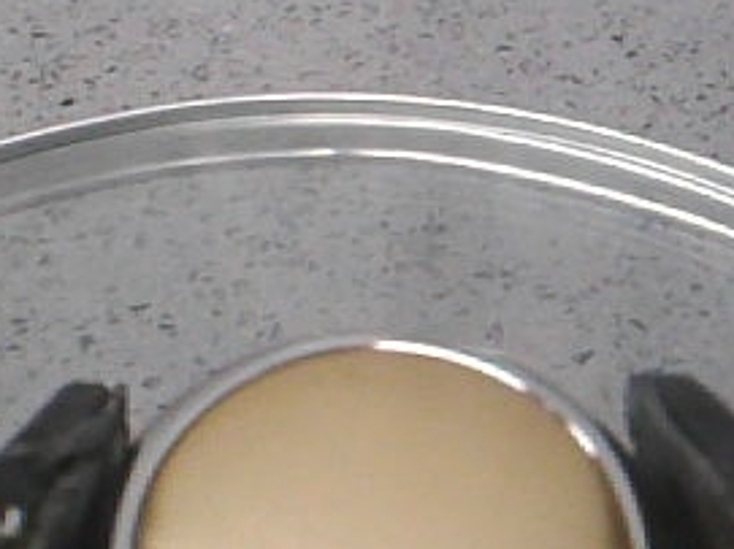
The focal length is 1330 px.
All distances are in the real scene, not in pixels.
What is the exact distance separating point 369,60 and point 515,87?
30 mm

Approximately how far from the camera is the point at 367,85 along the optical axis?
0.851ft

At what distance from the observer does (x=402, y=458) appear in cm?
11.7

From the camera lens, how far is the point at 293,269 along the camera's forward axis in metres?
0.224

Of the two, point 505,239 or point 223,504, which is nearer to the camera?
point 223,504

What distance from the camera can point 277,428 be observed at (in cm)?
11.8

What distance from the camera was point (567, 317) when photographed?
0.718 feet

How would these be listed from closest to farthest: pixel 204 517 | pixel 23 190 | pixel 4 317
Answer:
pixel 204 517 < pixel 4 317 < pixel 23 190

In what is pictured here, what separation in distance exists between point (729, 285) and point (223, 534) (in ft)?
0.451

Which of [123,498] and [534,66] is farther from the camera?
[534,66]

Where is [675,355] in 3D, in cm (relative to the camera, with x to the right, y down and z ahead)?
(4.9, 1.3, 21.4)

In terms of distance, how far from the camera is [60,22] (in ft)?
0.886

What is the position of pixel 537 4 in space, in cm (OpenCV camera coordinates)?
(3.7, -5.8, 28.2)

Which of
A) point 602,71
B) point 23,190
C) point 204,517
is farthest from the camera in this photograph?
point 602,71

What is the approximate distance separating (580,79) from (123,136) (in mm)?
91

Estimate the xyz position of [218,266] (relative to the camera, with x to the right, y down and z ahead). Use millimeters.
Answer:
(-25, -1, 224)

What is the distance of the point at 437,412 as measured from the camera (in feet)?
0.394

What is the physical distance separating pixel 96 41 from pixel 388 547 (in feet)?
0.589

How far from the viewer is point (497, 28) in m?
0.275

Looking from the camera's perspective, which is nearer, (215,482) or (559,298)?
(215,482)

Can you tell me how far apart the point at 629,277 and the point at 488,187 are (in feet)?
0.101

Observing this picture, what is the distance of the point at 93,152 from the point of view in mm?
241

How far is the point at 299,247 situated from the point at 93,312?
0.036m
